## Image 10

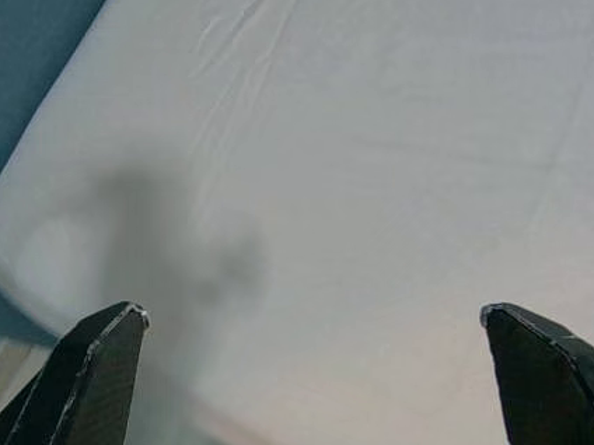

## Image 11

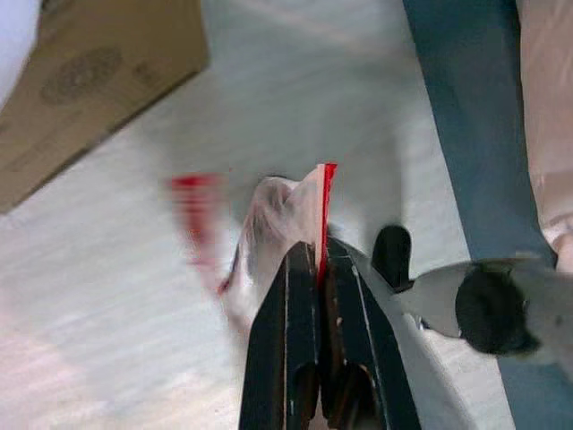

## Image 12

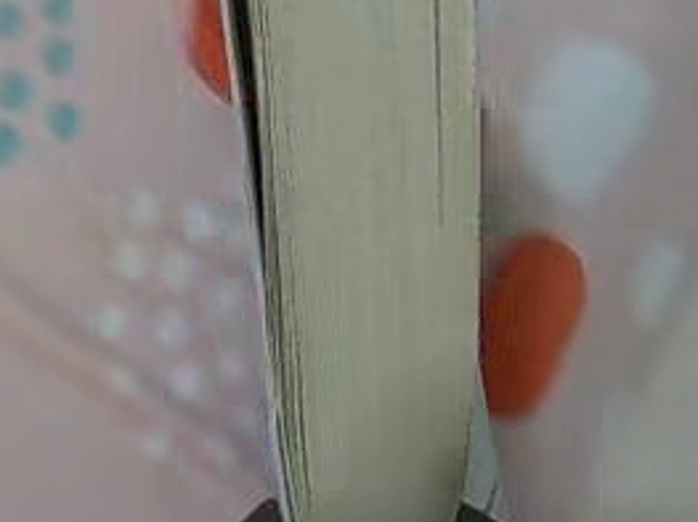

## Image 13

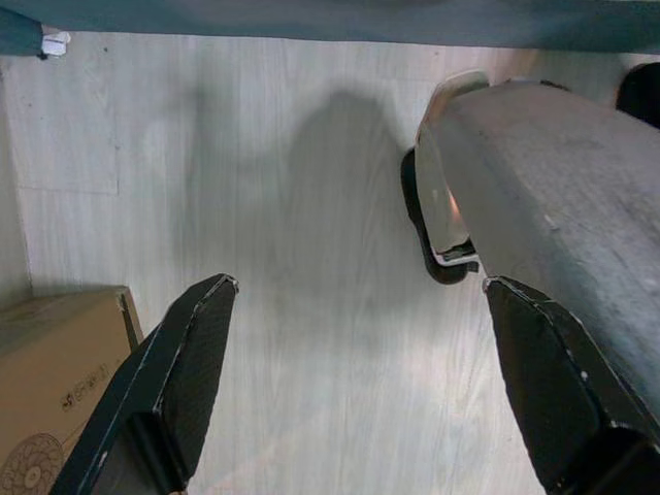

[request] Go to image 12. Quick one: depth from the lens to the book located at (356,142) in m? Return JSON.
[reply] {"result_m": 0.083}
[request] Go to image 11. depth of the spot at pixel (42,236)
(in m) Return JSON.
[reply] {"result_m": 0.562}
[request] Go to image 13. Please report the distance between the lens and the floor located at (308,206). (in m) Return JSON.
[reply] {"result_m": 0.598}
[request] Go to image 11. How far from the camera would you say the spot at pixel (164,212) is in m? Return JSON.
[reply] {"result_m": 0.583}
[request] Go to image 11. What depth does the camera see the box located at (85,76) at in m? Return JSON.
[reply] {"result_m": 0.361}
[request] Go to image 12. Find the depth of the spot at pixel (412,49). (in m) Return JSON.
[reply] {"result_m": 0.082}
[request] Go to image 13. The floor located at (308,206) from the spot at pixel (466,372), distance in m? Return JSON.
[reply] {"result_m": 0.344}
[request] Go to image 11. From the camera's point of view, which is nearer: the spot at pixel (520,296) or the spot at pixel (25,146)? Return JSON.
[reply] {"result": "spot at pixel (520,296)"}
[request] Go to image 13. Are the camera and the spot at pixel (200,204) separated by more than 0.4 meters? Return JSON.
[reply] {"result": true}
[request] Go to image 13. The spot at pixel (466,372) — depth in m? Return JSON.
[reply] {"result_m": 0.635}
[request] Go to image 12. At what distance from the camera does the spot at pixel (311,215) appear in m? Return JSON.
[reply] {"result_m": 0.083}
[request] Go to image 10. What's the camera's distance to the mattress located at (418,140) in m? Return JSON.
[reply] {"result_m": 0.388}
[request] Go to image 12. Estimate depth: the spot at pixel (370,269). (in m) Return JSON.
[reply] {"result_m": 0.084}
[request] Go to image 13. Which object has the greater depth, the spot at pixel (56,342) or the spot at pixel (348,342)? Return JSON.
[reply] {"result": "spot at pixel (348,342)"}
